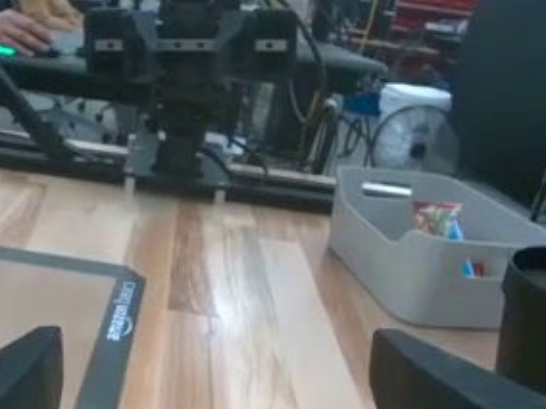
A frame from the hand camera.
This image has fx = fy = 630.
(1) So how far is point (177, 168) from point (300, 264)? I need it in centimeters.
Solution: 20.6
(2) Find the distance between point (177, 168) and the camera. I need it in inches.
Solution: 29.3
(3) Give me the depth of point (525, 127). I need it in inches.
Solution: 152.3
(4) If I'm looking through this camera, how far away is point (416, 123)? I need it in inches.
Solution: 177.1
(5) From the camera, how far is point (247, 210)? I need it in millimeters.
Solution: 757
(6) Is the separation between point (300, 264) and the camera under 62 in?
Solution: yes
